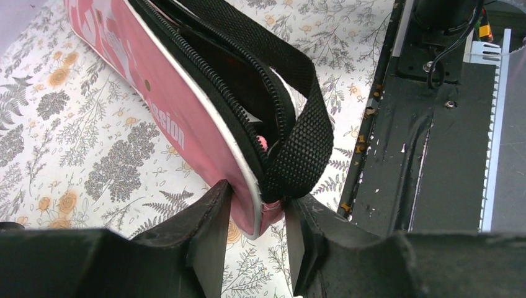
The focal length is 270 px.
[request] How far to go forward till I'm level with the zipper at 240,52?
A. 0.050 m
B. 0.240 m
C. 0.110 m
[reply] A
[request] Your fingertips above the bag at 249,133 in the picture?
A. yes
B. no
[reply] B
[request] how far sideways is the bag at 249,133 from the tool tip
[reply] Left 0.005 m.
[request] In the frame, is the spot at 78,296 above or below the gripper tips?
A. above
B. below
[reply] B
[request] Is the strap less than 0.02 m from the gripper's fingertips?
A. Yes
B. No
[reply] B
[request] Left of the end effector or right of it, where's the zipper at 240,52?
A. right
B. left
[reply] B
